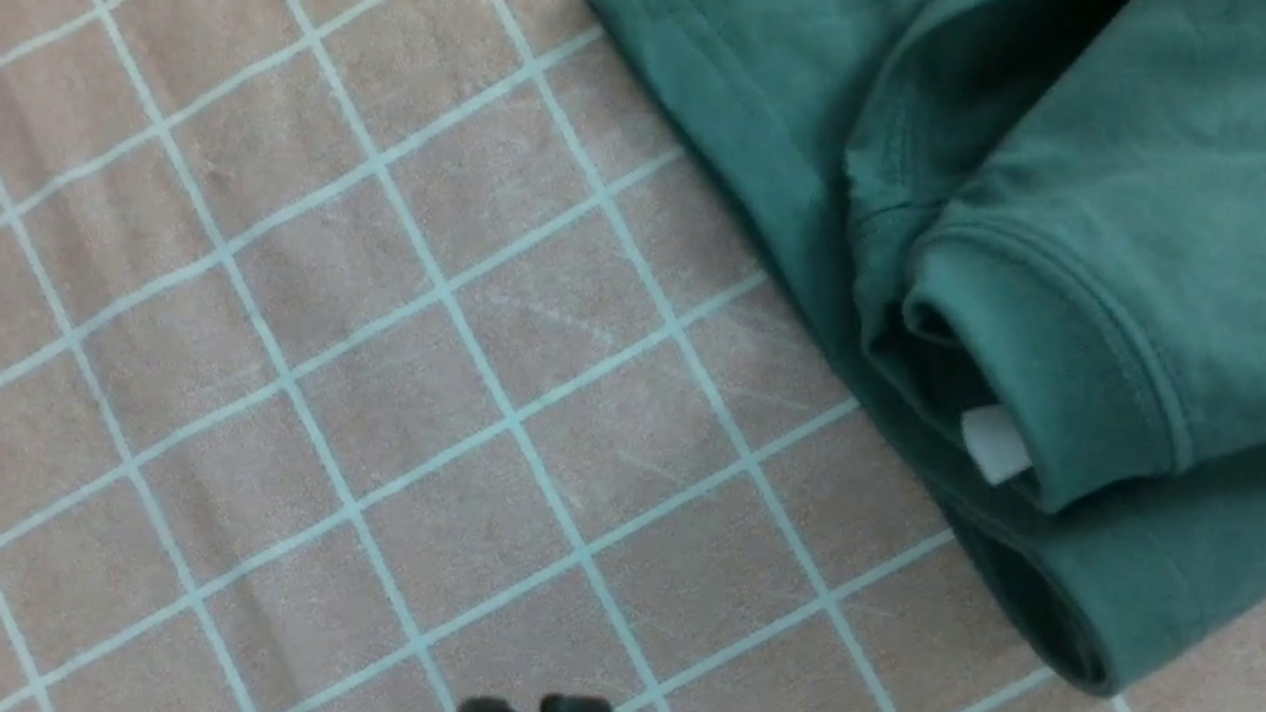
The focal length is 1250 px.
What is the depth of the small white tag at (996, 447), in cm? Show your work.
Physical size ~ 1.7 cm
Opposite edges: (976, 408), (1012, 478)
Size in pixels = sqrt((1012 - 976)**2 + (478 - 408)**2) = 79 px
Depth = focal length * physical size / size in pixels = 1250 * 1.7 / 79 = 26.9 cm
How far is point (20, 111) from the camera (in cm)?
35.0
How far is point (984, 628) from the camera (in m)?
0.303
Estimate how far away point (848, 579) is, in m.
0.308
